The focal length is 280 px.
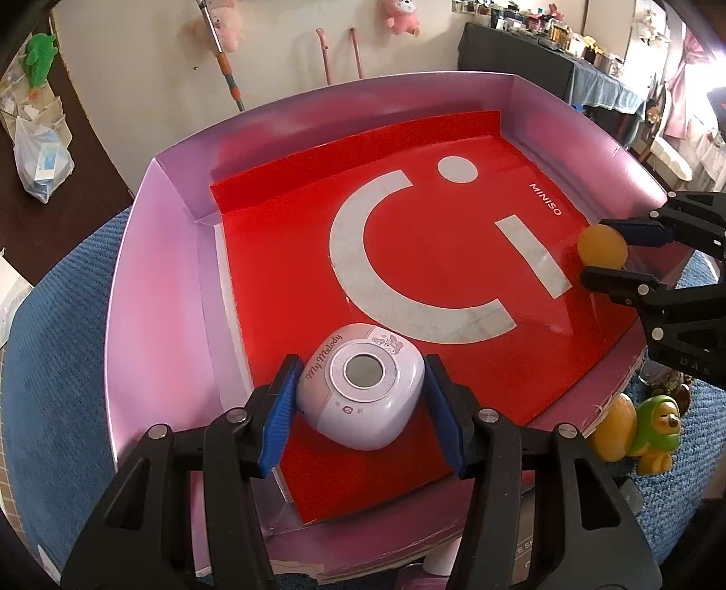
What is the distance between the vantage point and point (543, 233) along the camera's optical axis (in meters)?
0.160

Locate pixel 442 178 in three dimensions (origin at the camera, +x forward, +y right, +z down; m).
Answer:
(0.189, 0.060, -0.082)

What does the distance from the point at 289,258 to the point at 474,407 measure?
12.7 centimetres

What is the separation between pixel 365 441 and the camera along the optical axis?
0.089m

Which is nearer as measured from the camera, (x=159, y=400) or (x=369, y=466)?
(x=159, y=400)

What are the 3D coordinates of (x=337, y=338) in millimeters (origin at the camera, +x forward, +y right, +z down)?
(110, -9, 19)

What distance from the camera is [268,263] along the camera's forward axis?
0.528 ft

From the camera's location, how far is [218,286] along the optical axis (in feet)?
0.510

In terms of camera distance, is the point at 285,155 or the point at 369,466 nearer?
the point at 369,466

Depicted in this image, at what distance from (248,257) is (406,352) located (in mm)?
115

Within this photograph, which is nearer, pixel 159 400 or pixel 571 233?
pixel 159 400

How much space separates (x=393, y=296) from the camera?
0.476 ft

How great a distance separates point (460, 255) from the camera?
0.156 metres

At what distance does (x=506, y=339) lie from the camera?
128mm

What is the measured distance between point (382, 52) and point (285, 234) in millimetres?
1299

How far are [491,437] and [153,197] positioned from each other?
19.2cm

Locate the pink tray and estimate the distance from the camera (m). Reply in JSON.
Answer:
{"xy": [154, 291], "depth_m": 0.106}

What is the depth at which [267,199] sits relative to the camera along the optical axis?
0.607 feet
